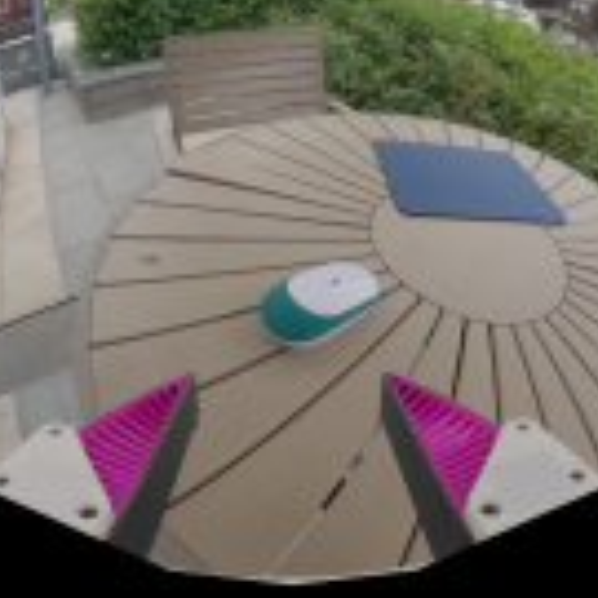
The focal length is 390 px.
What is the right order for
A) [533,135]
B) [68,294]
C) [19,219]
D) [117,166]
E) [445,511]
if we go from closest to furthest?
1. [445,511]
2. [68,294]
3. [533,135]
4. [19,219]
5. [117,166]

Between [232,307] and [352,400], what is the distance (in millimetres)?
122

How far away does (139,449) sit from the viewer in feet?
0.343

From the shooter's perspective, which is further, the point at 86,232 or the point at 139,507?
the point at 86,232

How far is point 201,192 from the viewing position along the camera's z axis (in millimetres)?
436

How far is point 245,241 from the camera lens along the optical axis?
0.376m

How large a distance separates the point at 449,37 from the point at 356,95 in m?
0.839

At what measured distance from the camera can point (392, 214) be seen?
420mm

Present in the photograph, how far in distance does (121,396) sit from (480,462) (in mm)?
232

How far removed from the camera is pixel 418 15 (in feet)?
7.207

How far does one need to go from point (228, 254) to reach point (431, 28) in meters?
2.751

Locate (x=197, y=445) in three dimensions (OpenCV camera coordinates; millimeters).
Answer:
(-63, 95, 230)

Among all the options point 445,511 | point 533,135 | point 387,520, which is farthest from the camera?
point 533,135

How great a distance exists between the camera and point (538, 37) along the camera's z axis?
1.928 meters

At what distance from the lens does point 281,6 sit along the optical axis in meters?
2.823

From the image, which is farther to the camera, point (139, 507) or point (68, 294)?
point (68, 294)

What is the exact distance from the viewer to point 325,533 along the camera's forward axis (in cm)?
19.4

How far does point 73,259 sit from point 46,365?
1.797 feet

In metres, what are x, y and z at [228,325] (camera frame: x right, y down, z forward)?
(-0.055, 0.022, 0.301)

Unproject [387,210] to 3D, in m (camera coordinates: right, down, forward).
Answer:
(0.102, -0.099, 0.426)

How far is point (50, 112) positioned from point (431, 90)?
320.4cm

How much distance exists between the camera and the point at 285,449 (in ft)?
0.763

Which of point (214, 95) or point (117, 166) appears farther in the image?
point (117, 166)
